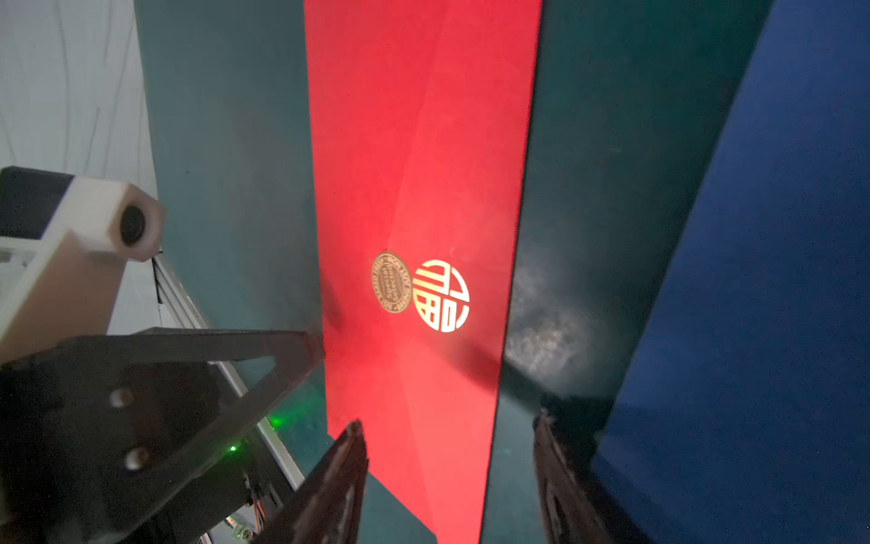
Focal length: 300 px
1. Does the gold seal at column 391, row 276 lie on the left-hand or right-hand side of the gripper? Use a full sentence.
With the gripper as reference, the gold seal at column 391, row 276 sits to the left.
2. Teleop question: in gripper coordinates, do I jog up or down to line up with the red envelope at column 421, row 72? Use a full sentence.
In the end effector's frame, pointing straight at the red envelope at column 421, row 72 requires the gripper to move up.
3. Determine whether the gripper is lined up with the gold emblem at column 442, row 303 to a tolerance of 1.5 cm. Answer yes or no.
No
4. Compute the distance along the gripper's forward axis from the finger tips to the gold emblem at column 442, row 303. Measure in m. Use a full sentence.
Along where the gripper points, the separation between its tips and the gold emblem at column 442, row 303 is 0.033 m.
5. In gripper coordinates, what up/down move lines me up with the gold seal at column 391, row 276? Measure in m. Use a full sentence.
The gripper's vertical error to the gold seal at column 391, row 276, expressed in its own frame, is 0.028 m up.
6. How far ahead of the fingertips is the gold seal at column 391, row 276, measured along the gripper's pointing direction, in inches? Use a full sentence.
Along the tool axis, the gold seal at column 391, row 276 sits beyond the tool tip by 1.9 in.
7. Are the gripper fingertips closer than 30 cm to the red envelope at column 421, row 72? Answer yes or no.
Yes
